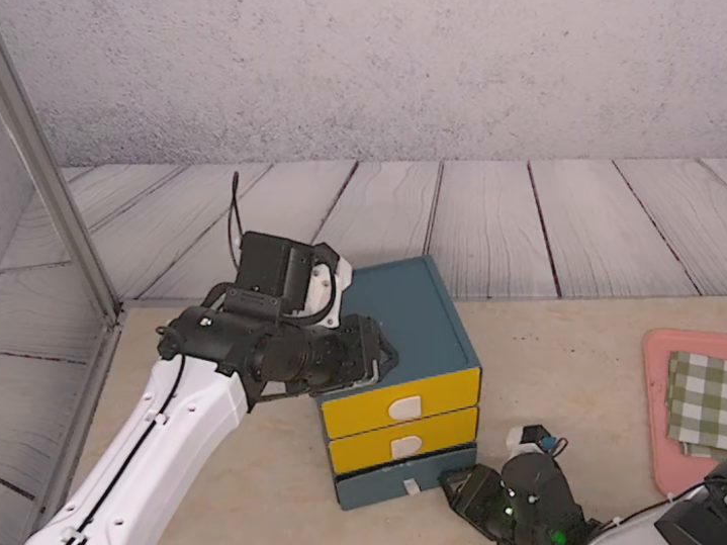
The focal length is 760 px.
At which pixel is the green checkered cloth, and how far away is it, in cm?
(718, 410), 108.1 cm
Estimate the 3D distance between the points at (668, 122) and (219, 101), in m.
0.60
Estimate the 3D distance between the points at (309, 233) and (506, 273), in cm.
31.9
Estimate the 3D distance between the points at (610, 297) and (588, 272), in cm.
6.3
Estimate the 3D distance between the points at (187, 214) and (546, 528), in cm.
72.0
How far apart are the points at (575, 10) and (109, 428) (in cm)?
83.6
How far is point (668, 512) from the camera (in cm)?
59.6
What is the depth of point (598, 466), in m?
1.05
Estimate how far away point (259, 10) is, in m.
0.92
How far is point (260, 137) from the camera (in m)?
1.05
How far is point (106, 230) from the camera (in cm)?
116.3
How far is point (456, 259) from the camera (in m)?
1.21
